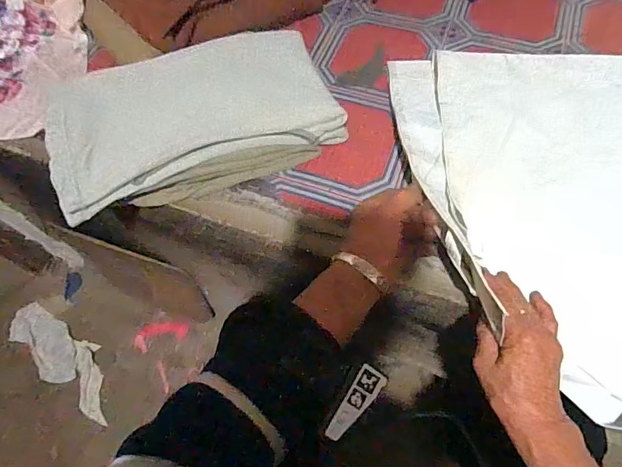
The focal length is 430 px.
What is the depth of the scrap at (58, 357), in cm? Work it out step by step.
Edge pixels: (8, 340), (106, 419)
Real size ≈ 29.3 cm
Apparent size = √((106 - 8)² + (419 - 340)²) = 126 px
Distance = focal length · real size / apparent size = 430 · 29.3 / 126 = 100.0 cm
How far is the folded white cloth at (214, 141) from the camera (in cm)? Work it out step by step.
Edge pixels: (49, 175), (337, 101)
Real size ≈ 35.9 cm
Apparent size = √((337 - 49)² + (175 - 101)²) = 297 px
Distance = focal length · real size / apparent size = 430 · 35.9 / 297 = 52.0 cm
